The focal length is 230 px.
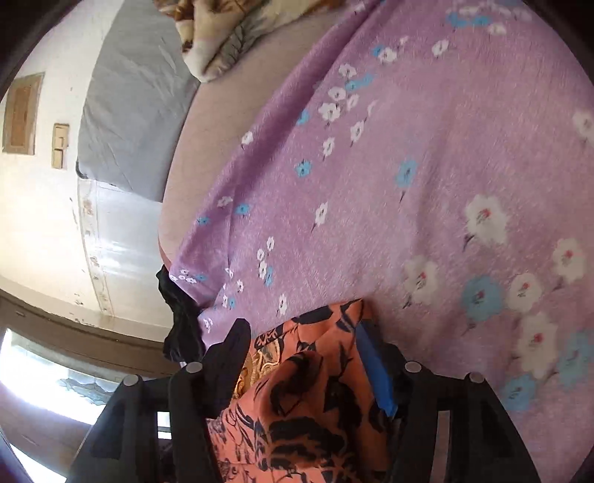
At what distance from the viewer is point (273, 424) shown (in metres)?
0.09

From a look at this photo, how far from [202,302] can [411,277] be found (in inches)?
21.52

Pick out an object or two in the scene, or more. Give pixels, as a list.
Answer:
- grey cloth [130, 112]

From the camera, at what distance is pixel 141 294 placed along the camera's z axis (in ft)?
3.06

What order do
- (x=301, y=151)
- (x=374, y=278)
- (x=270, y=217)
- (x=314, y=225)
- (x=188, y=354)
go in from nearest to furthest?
(x=374, y=278) → (x=314, y=225) → (x=301, y=151) → (x=270, y=217) → (x=188, y=354)

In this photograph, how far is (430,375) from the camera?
6.9 centimetres

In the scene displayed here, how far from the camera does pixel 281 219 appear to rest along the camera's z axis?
0.28m

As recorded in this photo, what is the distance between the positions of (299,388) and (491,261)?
11.8 centimetres

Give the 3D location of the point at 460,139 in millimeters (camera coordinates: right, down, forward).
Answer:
(92, -70, 93)

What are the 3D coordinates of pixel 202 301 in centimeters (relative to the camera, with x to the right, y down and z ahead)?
(-25.4, 10.2, 54.6)

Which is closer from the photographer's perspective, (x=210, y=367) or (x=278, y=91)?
(x=210, y=367)

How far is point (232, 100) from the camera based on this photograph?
261 millimetres

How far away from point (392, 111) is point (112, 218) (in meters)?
2.07

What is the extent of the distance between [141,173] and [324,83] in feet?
1.53

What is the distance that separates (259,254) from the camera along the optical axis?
0.31 m

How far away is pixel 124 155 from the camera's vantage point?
382 millimetres

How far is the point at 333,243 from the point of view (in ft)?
0.61

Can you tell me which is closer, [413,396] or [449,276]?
[413,396]
